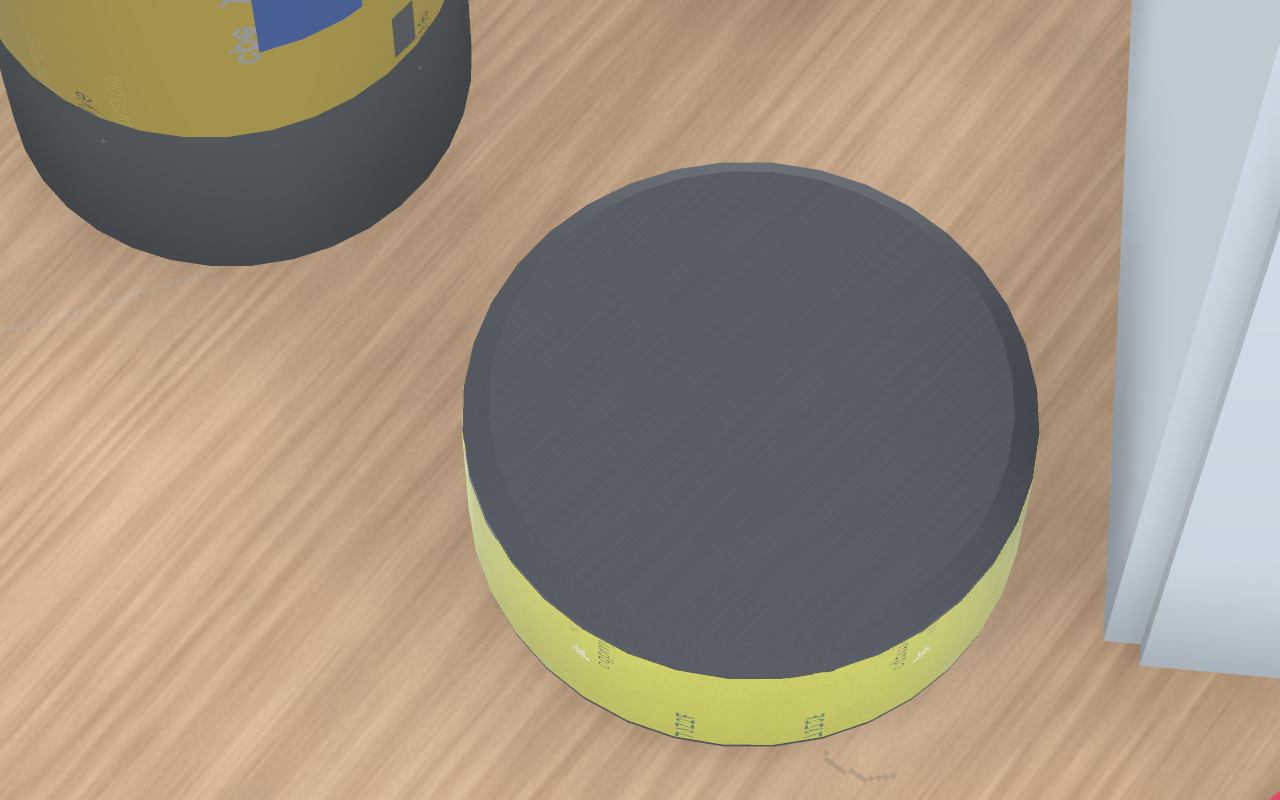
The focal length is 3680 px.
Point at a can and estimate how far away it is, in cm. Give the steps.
Location: (748, 452)
Edge pixels: (750, 162), (750, 746)
Size in pixels = 746 - 162 = 584 px
Physical size ~ 8.8 cm
Distance from the camera = focal length * physical size / size in pixels = 3680 * 8.8 / 584 = 55.5 cm
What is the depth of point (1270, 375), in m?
0.471
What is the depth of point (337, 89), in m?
0.551
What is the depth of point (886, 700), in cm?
54.4
